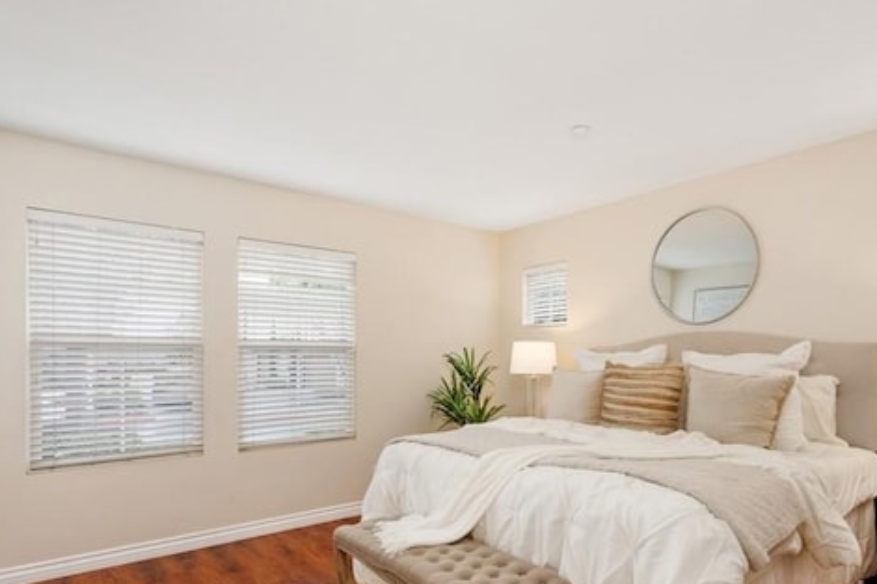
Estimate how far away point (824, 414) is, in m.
2.96
